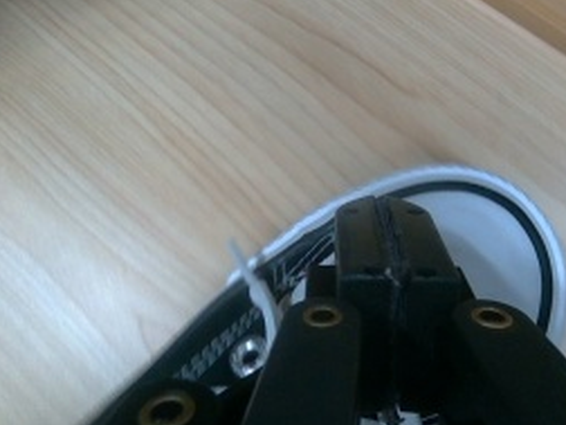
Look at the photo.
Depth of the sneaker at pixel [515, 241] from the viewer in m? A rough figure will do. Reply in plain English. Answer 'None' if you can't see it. I'd say 0.16 m.
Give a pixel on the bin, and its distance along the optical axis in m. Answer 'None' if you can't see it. None
